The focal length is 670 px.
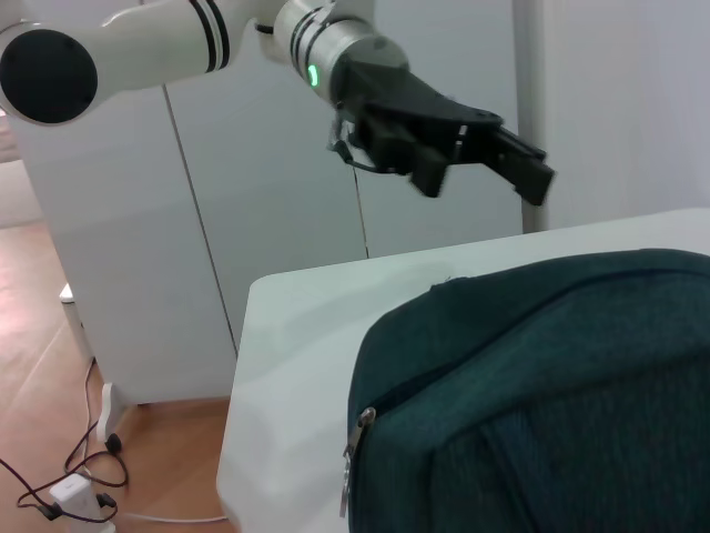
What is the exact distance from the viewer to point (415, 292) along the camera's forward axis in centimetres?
75.0

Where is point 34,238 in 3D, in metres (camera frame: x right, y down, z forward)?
(-1.481, -0.140, 3.065)

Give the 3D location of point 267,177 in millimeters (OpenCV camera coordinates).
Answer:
(-198, -193, 1408)

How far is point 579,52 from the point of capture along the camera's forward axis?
3.525 ft

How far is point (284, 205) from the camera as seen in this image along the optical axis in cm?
144.1

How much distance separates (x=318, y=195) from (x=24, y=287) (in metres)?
1.693

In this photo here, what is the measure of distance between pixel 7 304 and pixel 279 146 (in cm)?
161.7

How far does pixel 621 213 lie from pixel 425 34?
0.487 m

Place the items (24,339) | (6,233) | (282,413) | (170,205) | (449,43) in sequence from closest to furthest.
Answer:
1. (282,413)
2. (449,43)
3. (170,205)
4. (24,339)
5. (6,233)

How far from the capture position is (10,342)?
2211 mm

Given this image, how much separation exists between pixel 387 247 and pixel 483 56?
0.437m

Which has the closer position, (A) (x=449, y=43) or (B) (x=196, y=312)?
(A) (x=449, y=43)

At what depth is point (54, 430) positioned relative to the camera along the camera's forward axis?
69.20 inches

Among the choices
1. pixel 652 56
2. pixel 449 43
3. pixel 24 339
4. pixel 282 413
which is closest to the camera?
pixel 282 413

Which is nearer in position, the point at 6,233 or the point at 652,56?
the point at 652,56

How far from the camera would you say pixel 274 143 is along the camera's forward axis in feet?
4.492

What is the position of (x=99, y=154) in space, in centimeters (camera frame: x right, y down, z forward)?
(-55.3, -24.0, 142.4)

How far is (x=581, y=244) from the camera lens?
2.635 feet

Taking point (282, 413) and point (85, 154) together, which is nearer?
point (282, 413)

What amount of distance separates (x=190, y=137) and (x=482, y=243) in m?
0.756

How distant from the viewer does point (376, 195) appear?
54.93 inches

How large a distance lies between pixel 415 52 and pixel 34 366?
152.2 centimetres

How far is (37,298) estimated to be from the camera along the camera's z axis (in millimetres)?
2489
